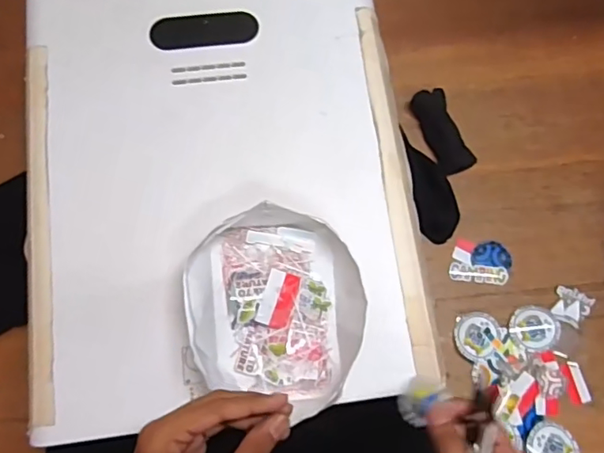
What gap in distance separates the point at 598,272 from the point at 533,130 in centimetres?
22.0

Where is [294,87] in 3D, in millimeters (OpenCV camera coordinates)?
(-8, -155, 613)

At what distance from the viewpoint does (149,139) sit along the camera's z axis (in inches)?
23.51

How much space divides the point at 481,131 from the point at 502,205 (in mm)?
115

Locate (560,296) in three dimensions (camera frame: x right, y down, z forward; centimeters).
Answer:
(34.5, 9.4, 73.2)

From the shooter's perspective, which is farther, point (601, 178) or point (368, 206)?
point (601, 178)

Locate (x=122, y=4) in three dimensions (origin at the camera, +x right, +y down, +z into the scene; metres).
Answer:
(-0.210, -0.259, 0.640)

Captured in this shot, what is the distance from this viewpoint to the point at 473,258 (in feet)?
2.44

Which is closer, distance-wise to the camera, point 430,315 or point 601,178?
point 430,315

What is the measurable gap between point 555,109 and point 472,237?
23.8 centimetres

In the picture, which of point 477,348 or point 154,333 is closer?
point 154,333

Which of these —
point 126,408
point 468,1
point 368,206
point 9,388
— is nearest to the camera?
point 126,408

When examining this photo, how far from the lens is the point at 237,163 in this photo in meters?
0.59

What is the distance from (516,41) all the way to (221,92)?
495 millimetres

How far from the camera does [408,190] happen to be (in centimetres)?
60.2

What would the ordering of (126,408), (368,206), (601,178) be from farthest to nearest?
(601,178) > (368,206) > (126,408)

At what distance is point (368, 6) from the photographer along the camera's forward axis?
2.132 feet

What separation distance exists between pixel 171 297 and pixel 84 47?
0.30 meters

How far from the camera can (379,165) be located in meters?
0.59

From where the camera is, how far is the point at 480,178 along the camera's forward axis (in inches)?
30.30

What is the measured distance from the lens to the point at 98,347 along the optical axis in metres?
0.54

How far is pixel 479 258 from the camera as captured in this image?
744 millimetres

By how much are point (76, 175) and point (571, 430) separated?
655 millimetres
